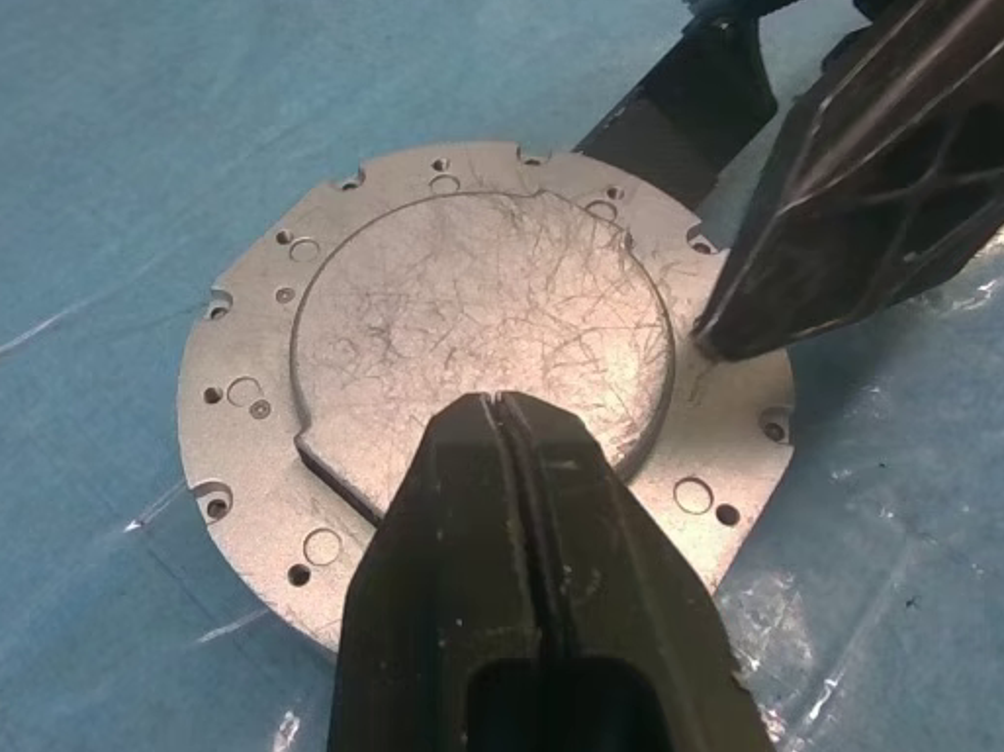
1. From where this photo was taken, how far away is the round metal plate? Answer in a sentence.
It's roughly 4.8 inches from the lens.
